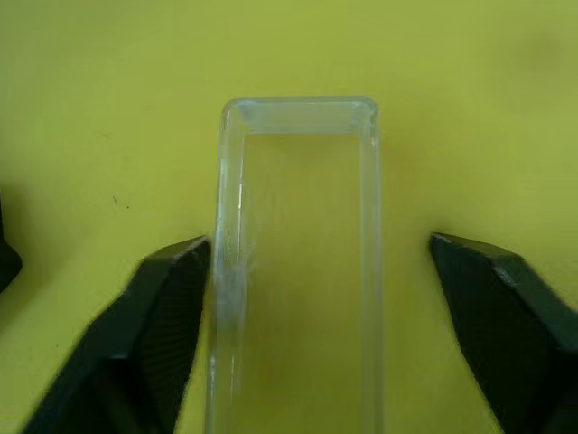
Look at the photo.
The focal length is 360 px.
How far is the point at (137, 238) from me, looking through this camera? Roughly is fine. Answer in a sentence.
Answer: The distance between the lens and the point at (137, 238) is 109 mm.
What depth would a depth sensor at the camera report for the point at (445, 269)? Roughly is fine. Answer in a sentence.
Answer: Looking through the camera, the point at (445, 269) is about 92 mm away.
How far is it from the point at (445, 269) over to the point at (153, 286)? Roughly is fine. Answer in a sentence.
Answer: The Euclidean distance from the point at (445, 269) to the point at (153, 286) measures 71 mm.
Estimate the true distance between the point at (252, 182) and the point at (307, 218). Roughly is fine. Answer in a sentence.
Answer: The point at (252, 182) and the point at (307, 218) sit about 19 mm from each other.
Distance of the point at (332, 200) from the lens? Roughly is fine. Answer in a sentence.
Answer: The range from the camera to the point at (332, 200) is 102 mm.
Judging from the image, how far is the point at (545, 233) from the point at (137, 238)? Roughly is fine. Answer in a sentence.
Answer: The vector from the point at (545, 233) to the point at (137, 238) has a length of 119 mm.
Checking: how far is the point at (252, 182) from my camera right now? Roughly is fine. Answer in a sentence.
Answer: The camera sees the point at (252, 182) at a depth of 104 mm.
